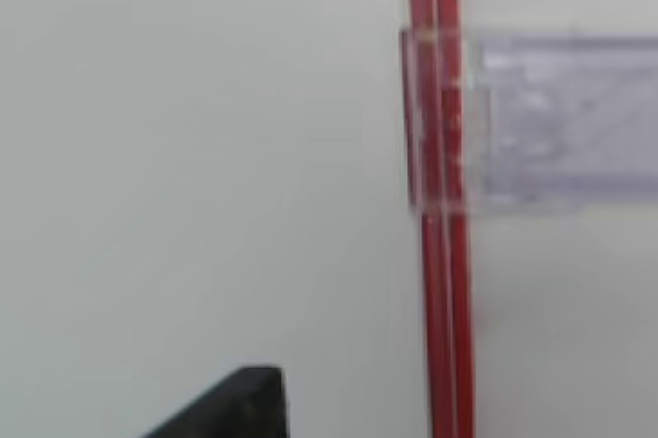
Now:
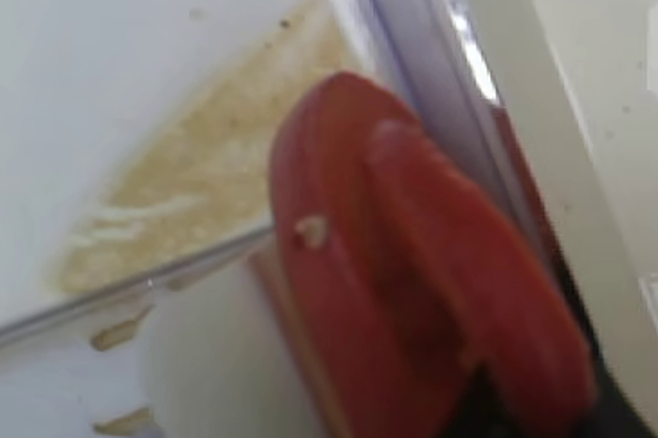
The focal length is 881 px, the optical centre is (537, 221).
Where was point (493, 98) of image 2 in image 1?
out of view
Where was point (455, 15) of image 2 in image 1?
out of view
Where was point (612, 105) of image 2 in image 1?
out of view
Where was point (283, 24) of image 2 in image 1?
out of view
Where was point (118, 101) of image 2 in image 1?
out of view
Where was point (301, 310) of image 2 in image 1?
out of view
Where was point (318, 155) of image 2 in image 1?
out of view
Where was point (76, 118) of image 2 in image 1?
out of view
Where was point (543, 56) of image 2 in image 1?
out of view
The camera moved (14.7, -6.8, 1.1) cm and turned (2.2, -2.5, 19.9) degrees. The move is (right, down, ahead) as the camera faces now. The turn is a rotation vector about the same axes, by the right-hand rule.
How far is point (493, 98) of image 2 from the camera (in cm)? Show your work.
In image 1: out of view, so can't triangulate
Depth by eye ≈ 15.5 cm
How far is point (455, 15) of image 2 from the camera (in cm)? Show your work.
In image 1: out of view, so can't triangulate
Depth by eye ≈ 15.2 cm
